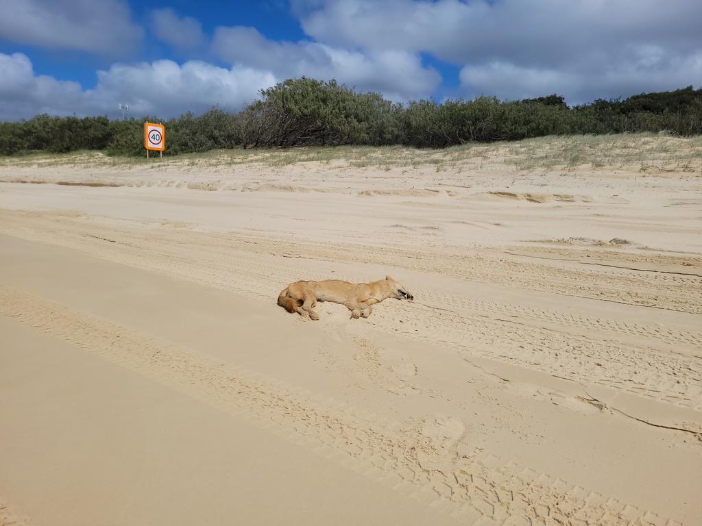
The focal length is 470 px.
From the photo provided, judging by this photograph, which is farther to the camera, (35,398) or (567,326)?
(567,326)

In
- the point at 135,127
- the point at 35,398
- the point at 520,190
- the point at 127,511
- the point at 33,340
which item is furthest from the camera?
the point at 135,127

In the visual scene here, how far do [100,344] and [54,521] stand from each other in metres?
2.27

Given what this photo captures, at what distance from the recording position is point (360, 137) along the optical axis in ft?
88.6

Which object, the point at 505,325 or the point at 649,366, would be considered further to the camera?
the point at 505,325

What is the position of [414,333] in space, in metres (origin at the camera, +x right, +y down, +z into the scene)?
(0.64, 0.71, 4.66)

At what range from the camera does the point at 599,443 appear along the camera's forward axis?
2.96m

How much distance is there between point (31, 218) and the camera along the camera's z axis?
11984mm

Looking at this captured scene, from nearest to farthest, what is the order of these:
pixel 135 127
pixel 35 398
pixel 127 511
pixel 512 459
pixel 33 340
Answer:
pixel 127 511 < pixel 512 459 < pixel 35 398 < pixel 33 340 < pixel 135 127

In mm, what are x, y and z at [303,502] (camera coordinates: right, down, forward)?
(-254, 1279, 2486)

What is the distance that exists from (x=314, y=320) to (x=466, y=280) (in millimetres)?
2257

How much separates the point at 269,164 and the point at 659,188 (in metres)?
13.6

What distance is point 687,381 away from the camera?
3602mm

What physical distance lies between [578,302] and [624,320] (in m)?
0.56

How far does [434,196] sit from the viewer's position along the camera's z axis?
463 inches

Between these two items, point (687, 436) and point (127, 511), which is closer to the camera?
point (127, 511)

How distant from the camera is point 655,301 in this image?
518 cm

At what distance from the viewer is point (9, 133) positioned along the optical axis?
137 ft

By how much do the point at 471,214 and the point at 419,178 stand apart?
4.23 meters

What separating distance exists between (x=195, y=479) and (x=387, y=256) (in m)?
5.26

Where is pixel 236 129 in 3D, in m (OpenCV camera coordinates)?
(-7.54, -8.81, 30.78)

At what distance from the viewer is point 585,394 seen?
349 cm

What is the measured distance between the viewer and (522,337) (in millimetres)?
4441
